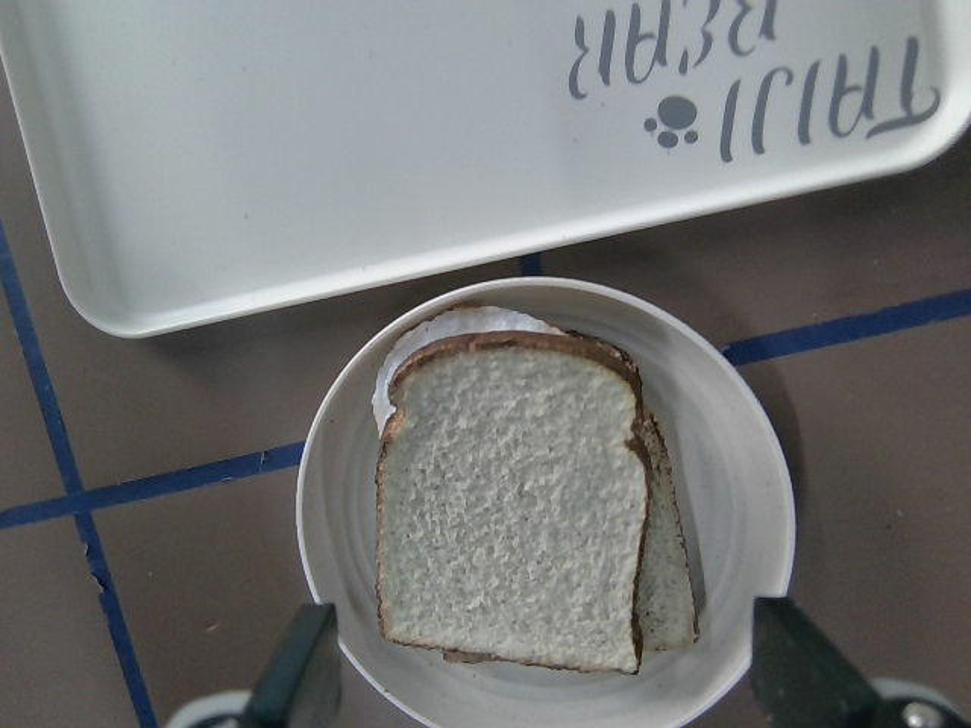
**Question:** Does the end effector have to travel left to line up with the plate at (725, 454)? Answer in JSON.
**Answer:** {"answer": false}

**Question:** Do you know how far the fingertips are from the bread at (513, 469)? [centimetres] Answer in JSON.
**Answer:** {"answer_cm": 10.3}

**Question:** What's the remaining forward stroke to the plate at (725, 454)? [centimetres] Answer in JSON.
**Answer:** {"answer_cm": 12.0}

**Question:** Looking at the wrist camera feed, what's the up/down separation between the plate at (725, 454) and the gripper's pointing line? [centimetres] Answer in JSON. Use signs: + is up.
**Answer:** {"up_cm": 1.2}

